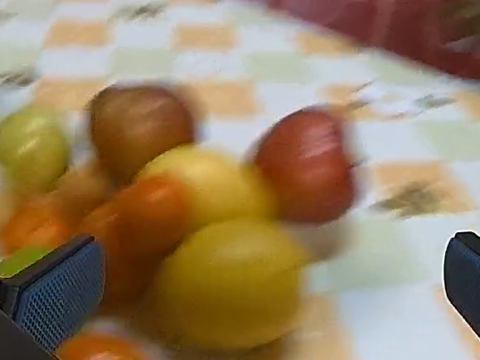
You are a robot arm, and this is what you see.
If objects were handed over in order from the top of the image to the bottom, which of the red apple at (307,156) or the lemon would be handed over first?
the red apple
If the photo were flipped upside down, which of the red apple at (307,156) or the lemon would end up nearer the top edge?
the lemon
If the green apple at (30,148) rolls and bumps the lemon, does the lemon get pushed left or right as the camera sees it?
right
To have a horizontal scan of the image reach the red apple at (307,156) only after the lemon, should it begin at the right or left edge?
left
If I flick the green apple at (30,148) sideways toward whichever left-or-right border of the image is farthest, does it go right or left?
right
